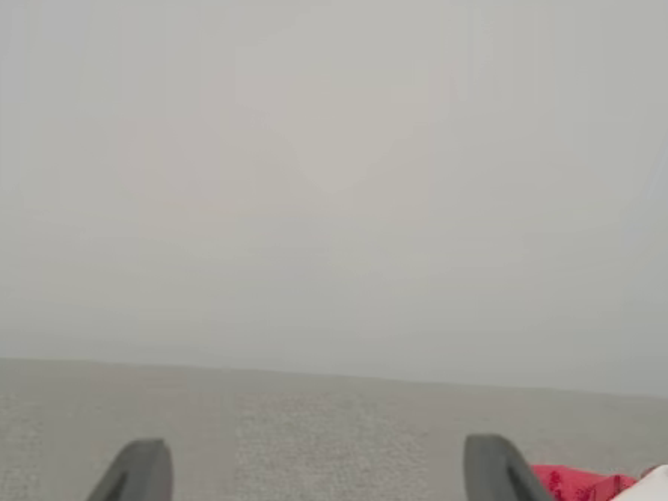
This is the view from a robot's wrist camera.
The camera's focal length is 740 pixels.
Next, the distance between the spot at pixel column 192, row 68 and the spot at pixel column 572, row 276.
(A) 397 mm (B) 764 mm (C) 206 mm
A
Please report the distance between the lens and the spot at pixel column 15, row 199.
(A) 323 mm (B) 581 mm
B
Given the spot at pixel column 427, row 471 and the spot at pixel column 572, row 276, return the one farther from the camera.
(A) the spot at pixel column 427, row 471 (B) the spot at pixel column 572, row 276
B
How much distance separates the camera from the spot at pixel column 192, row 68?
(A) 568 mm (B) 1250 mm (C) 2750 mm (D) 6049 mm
A
